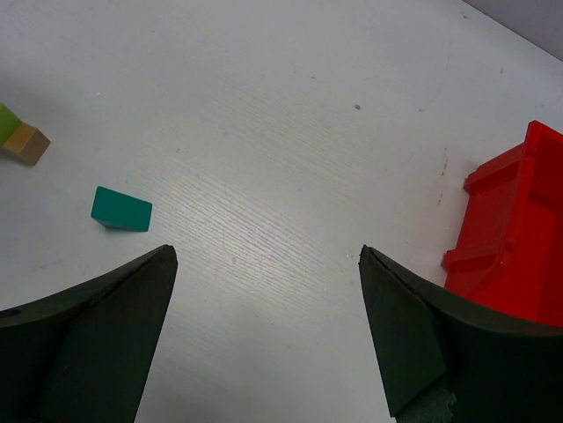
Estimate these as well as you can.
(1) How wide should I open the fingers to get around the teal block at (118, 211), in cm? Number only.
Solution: 2.8
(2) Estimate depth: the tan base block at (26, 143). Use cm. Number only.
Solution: 27.0
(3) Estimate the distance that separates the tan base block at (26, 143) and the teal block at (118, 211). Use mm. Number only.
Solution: 90
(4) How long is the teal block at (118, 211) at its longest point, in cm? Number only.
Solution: 4.6
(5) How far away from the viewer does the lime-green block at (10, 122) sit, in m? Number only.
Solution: 0.262
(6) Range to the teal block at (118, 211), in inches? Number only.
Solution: 10.7
